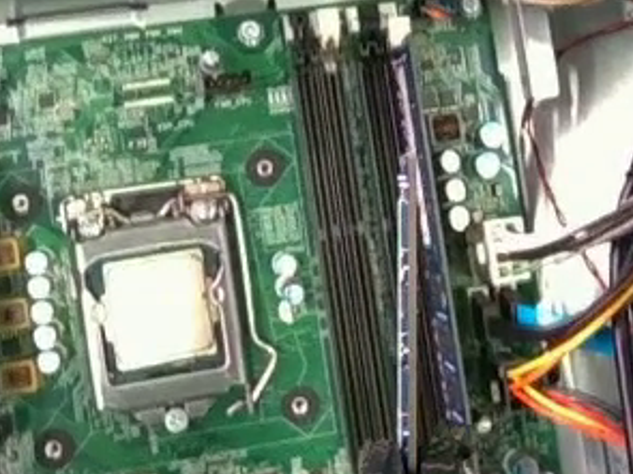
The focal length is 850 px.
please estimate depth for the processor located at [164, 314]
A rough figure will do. 10 in
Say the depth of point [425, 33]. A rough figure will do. 11 in
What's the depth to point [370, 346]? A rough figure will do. 11 in
